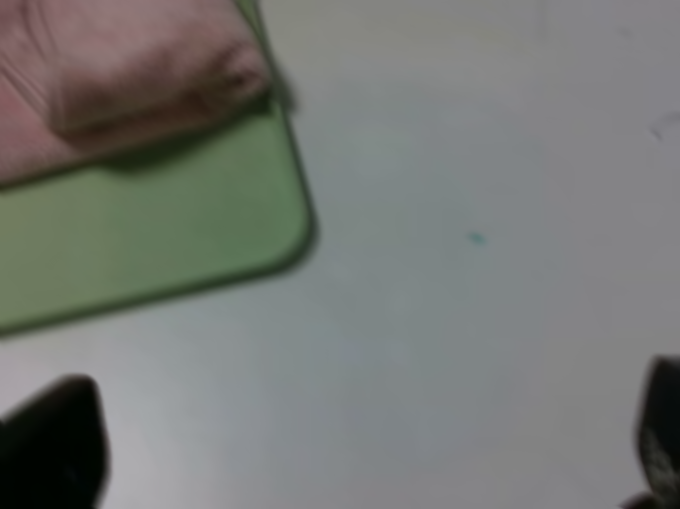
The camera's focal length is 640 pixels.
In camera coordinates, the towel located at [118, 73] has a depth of 0.362 m.
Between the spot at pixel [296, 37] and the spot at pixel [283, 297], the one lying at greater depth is the spot at pixel [296, 37].
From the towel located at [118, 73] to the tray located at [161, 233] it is 0.092 m.
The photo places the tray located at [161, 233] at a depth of 0.383 m.
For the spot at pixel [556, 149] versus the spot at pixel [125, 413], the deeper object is the spot at pixel [556, 149].
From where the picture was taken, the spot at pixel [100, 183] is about 0.399 m away.
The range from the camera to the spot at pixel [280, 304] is 0.364 m.
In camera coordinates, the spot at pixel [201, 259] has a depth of 0.374 m.
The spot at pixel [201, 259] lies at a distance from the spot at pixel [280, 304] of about 0.054 m.
